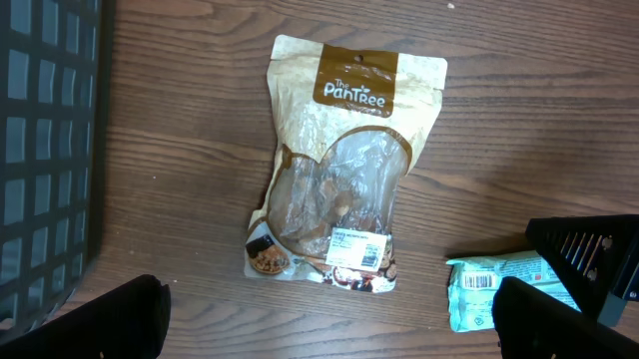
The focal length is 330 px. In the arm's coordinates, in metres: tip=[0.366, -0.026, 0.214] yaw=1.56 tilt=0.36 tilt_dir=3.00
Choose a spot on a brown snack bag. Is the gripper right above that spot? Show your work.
Brown snack bag: pixel (355, 98)
Going straight down, the gripper lands at: (311, 197)
Gap right in the picture: about 0.038 m
Gap up in the picture: about 0.086 m
Picture right, in the arm's axes = (cos(yaw), sin(yaw)) = (cos(1.56), sin(1.56)) = (0.011, 1.000)
Picture up, in the arm's axes = (-sin(yaw), cos(yaw)) = (-1.000, 0.011)
Move = gap right * picture right + gap up * picture up = 0.038 * (0.011, 1.000) + 0.086 * (-1.000, 0.011) = (-0.086, 0.039) m
Goal = tip + move = (0.366, -0.026) + (-0.086, 0.039) = (0.280, 0.013) m
Distance to move = sqrt((-0.086)^2 + 0.039^2) = 0.094 m
Lined up (within 0.02 m)? 0.094 >= 0.02, so no
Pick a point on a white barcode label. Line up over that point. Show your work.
White barcode label: pixel (475, 279)
Going straight down, the gripper lands at: (311, 197)
Gap right in the picture: about 0.159 m
Gap up in the picture: about -0.080 m
Picture right, in the arm's axes = (cos(yaw), sin(yaw)) = (cos(1.56), sin(1.56)) = (0.011, 1.000)
Picture up, in the arm's axes = (-sin(yaw), cos(yaw)) = (-1.000, 0.011)
Move = gap right * picture right + gap up * picture up = 0.159 * (0.011, 1.000) + (-0.080) * (-1.000, 0.011) = (0.082, 0.158) m
Goal = tip + move = (0.366, -0.026) + (0.082, 0.158) = (0.448, 0.132) m
Distance to move = sqrt(0.082^2 + 0.158^2) = 0.178 m
Lined up to begin with (within 0.02 m)? 0.178 >= 0.02, so no
